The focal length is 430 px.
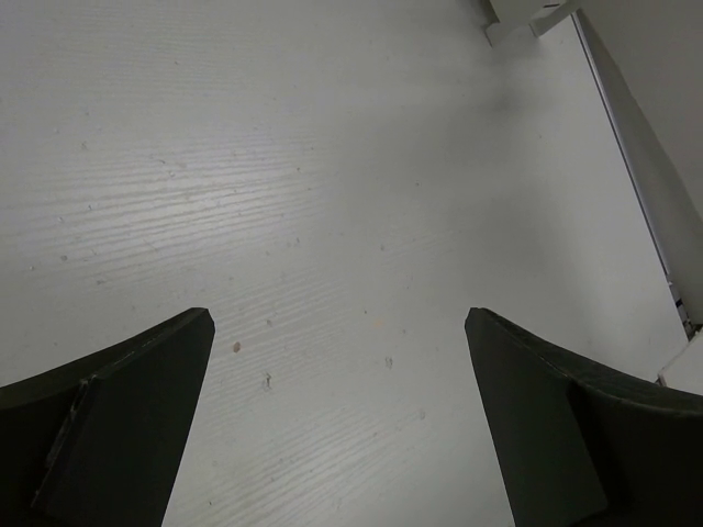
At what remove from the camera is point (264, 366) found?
0.832 ft

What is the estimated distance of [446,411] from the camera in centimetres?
32.0

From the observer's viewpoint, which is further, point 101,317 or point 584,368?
point 101,317

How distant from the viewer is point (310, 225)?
290mm

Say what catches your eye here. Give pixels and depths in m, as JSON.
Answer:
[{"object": "desk", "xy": [330, 165], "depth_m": 0.309}]

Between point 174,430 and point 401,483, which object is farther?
point 401,483

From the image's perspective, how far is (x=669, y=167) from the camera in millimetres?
608

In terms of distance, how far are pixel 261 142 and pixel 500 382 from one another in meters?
0.225

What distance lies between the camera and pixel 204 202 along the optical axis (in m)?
0.254

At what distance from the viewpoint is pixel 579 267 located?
0.457 m

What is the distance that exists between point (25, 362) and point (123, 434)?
14.0 cm

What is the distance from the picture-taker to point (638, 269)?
20.89 inches

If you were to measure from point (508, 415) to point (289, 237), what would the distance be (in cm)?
19.6

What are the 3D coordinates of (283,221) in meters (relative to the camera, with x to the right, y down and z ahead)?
(-0.046, -0.031, 0.280)

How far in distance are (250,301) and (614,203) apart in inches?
19.08

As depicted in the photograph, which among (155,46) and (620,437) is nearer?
(620,437)

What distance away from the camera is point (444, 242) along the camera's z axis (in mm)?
355

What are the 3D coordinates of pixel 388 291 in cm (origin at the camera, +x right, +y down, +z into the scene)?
(2.4, 1.6, 31.4)
